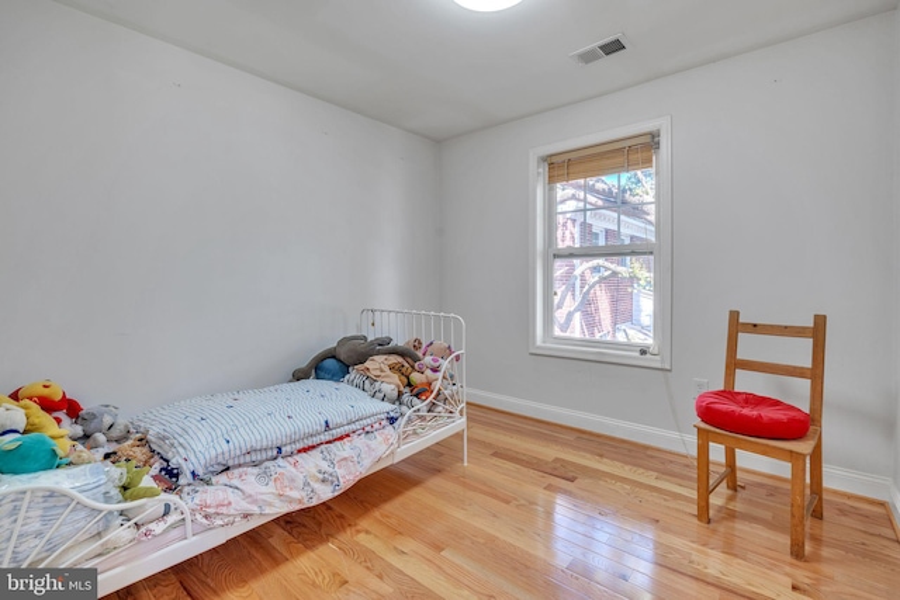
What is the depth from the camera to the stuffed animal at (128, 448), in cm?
168.1
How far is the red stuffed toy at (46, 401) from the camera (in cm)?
172.4
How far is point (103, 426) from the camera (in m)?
1.830
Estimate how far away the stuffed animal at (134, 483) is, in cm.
135.3
